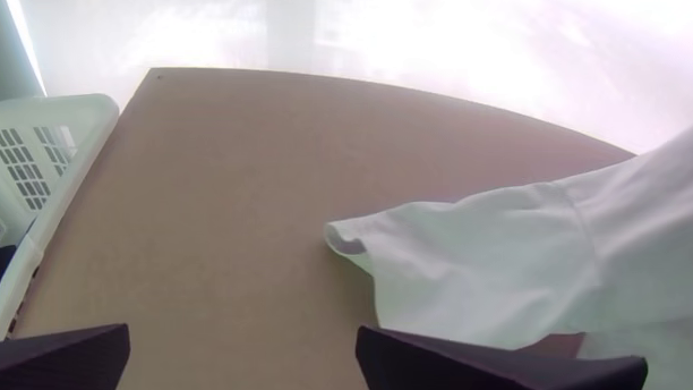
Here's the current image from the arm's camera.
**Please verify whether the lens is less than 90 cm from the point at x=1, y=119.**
Yes

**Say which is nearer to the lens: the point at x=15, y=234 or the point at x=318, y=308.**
The point at x=318, y=308

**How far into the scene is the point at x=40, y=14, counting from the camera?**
About 55.3 cm

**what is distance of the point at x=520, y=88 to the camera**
About 72.8 cm

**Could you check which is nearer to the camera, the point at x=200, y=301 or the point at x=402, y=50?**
The point at x=200, y=301

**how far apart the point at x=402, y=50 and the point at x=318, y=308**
About 54.4 cm

